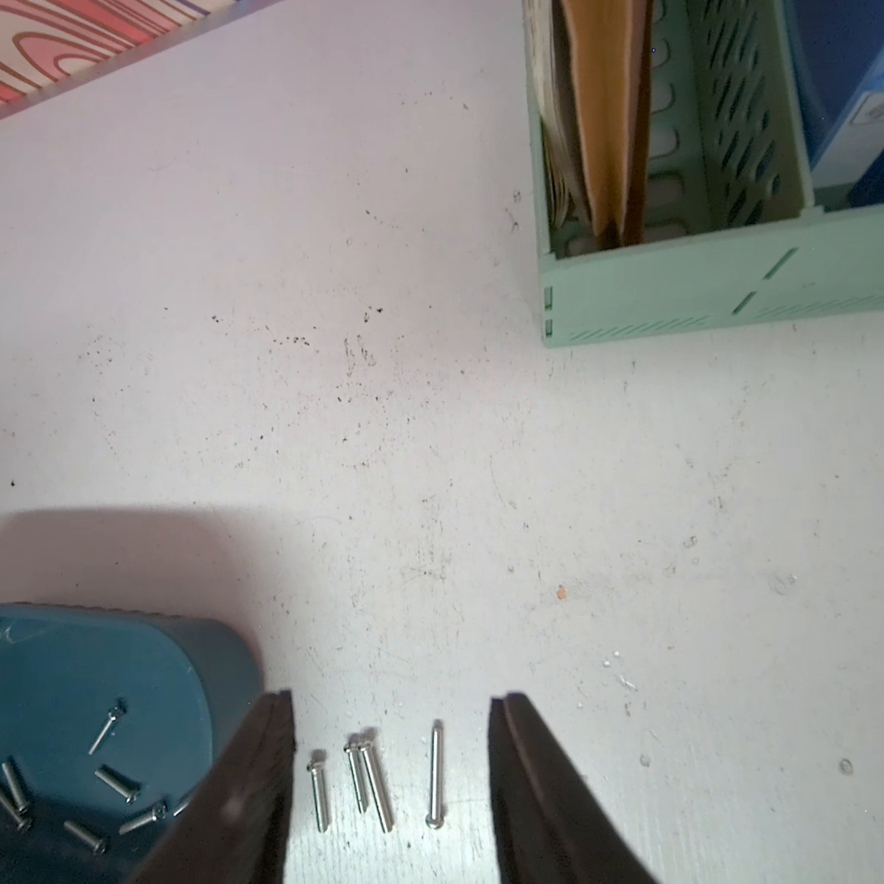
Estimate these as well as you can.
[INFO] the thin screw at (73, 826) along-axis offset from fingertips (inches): 4
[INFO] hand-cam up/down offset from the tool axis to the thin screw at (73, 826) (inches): 10 down
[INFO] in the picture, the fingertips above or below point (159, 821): above
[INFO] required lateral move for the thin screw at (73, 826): left
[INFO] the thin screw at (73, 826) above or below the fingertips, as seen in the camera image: below
